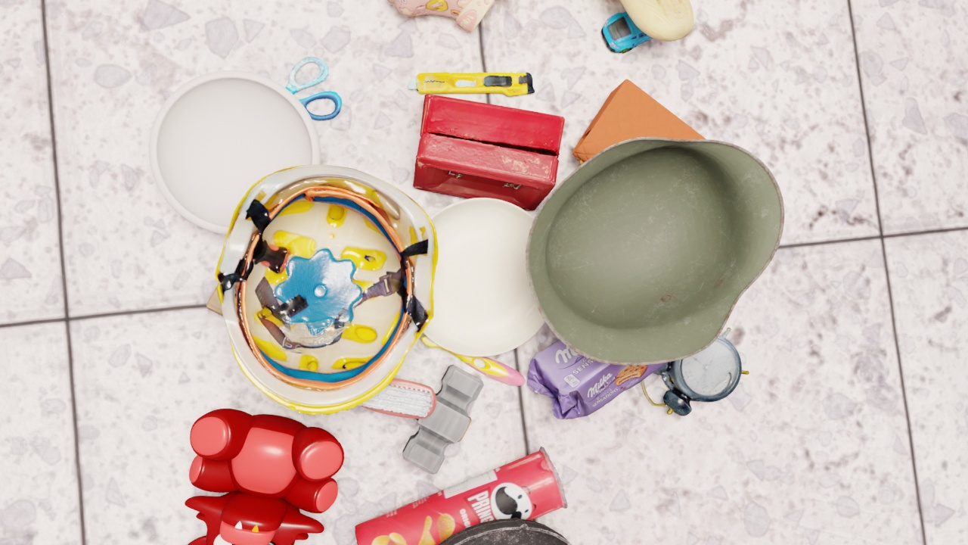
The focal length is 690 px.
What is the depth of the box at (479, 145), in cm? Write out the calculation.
Edges: (418, 142), (558, 165)
Real size ≈ 15.9 cm
Size in the image = sqrt((558 - 418)^2 + (165 - 142)^2) = 142 px
Distance = focal length * real size / size in the image = 690 * 15.9 / 142 = 77.3 cm
